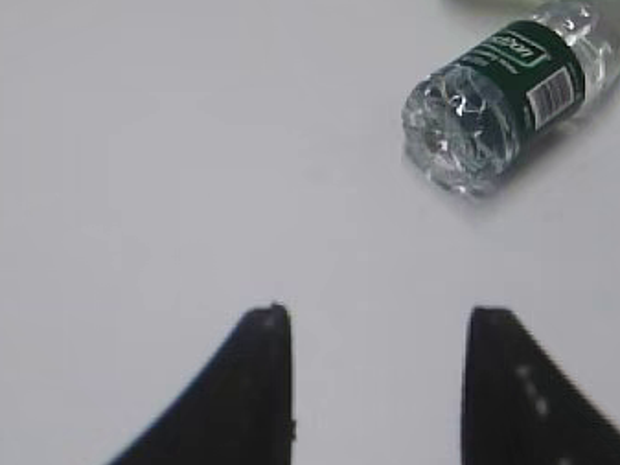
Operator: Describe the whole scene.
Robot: Two dark gripper fingers reach in from the bottom edge over a plain, pale surface. A clear plastic bottle with a dark green label lies on its side at the upper right, its base facing the camera. A small bit of something greenish is just visible at the top edge.
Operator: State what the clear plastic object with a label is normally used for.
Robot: holding a drink
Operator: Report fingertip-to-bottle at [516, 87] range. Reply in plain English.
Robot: 32.6 centimetres.
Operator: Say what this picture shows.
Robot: A clear plastic bottle with a green label lies on its side on a pale surface, with two dark gripper fingers in the foreground.
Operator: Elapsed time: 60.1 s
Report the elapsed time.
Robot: 60.1 s
